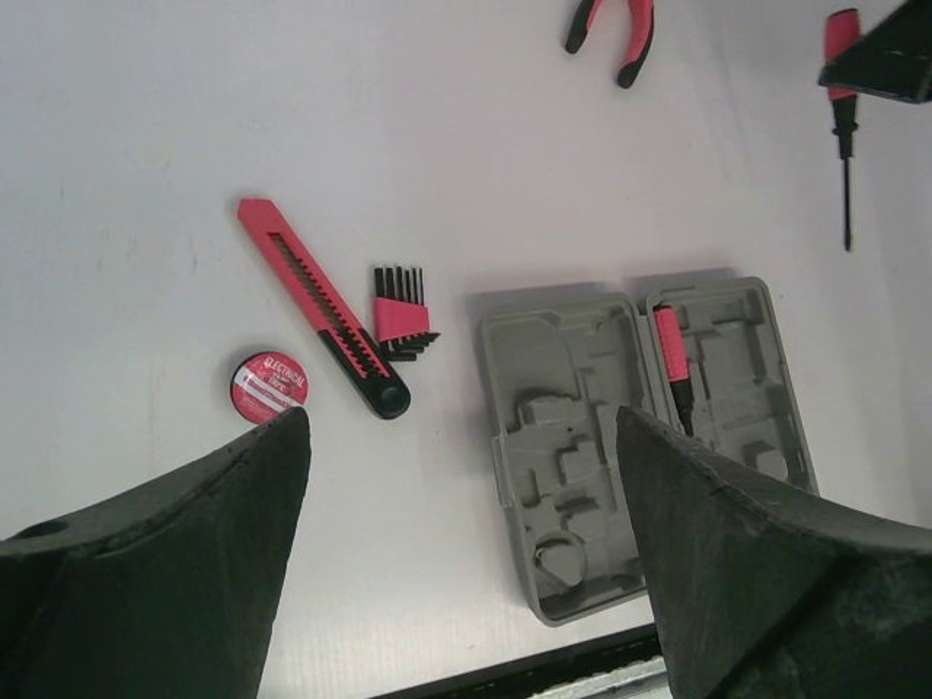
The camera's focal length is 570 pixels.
If the red-and-black utility knife at (296, 268) were pushed a little toward the left edge of the frame, would it get farther from the centre? -> Yes.
Suppose the photo is turned upside down. Does the small round red disc at (270, 382) end up nearer the top than the red-and-black utility knife at (296, 268)? -> Yes.
To slip past the red-and-black utility knife at (296, 268) without contact, should the gripper travel along the left or right part of the frame? -> Right.
Suppose the image is rotated 180 degrees. Which of the red-and-black utility knife at (296, 268) or the small round red disc at (270, 382) would end up nearer the top edge? -> The small round red disc.
